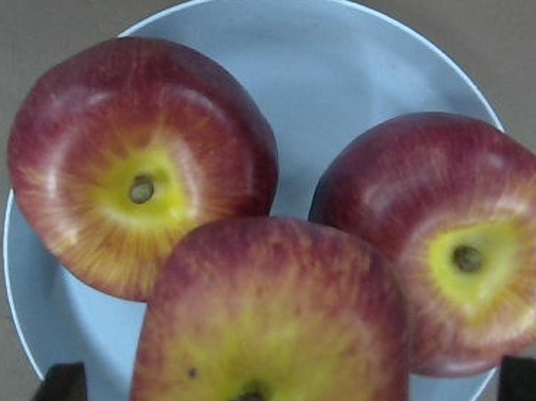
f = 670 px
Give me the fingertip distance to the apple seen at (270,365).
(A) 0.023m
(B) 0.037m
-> B
